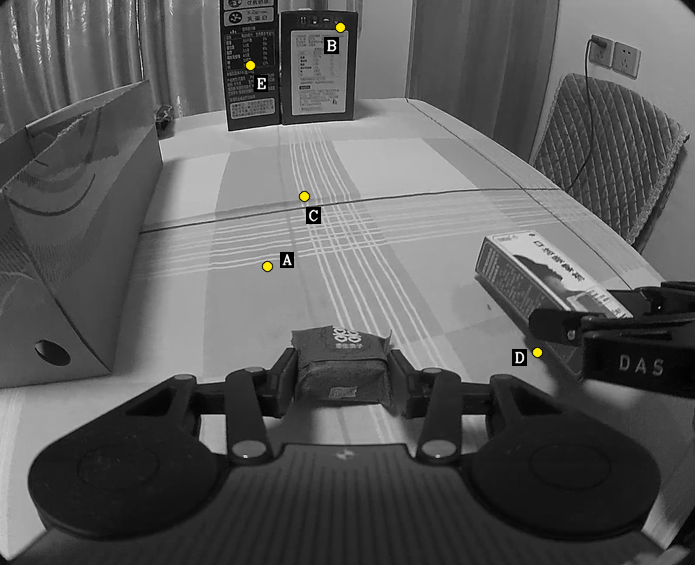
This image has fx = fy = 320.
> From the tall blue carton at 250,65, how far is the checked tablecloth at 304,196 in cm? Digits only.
28.7
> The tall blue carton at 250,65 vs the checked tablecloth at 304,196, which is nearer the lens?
checked tablecloth
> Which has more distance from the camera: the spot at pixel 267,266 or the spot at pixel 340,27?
spot at pixel 340,27
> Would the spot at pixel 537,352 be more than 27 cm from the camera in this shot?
no
